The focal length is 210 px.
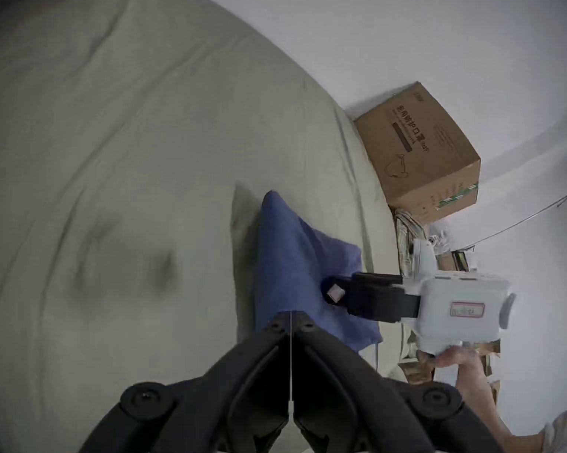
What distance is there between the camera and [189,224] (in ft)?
0.59

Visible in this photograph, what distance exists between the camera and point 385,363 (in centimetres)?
34.6

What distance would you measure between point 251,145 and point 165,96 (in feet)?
0.45

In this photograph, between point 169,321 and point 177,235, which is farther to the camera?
point 177,235

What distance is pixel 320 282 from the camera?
259mm

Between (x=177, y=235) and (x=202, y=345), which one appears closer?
(x=202, y=345)

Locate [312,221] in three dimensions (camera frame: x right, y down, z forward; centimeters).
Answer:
(4.6, -0.8, 32.5)

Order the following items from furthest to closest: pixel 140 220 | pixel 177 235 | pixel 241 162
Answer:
pixel 241 162, pixel 177 235, pixel 140 220

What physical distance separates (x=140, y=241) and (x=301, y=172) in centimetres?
28.0

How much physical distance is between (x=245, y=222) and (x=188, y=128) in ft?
0.42

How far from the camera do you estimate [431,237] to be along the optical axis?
1.02 m

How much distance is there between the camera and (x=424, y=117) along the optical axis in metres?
0.81

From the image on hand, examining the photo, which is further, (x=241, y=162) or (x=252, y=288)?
(x=241, y=162)

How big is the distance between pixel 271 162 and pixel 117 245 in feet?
0.77

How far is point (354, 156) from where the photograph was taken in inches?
28.43

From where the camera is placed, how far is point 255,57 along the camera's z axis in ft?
1.47

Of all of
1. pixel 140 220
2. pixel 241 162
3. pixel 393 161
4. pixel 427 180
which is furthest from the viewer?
pixel 393 161

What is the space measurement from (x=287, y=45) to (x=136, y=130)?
0.90 m

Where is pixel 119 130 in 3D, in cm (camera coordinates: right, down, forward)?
(-15.3, -9.0, 14.5)

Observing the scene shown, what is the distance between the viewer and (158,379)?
11.1 cm

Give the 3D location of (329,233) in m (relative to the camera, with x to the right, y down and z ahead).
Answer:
(0.076, 0.011, 0.347)

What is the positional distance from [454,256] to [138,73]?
9.274 feet

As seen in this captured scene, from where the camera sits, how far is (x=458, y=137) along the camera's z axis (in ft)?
2.20
